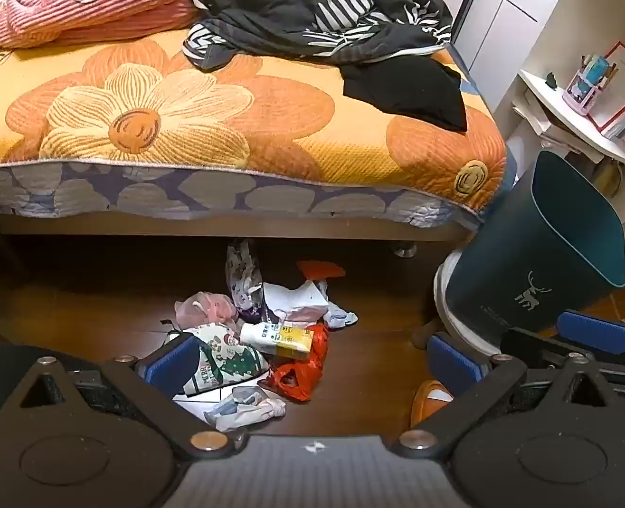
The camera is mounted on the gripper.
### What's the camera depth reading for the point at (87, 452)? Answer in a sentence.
It's roughly 1.9in from the lens.

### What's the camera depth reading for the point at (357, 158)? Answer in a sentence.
It's roughly 20.6in from the lens.

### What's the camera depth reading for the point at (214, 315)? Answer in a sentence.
It's roughly 26.5in from the lens.

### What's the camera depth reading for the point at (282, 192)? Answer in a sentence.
It's roughly 21.6in from the lens.

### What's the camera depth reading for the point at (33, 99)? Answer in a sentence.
It's roughly 16.9in from the lens.

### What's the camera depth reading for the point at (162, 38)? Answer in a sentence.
It's roughly 22.3in from the lens.

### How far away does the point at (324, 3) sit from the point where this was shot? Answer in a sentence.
The depth is 22.5in.

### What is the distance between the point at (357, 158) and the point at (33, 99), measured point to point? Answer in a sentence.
I'd say 22.5in.

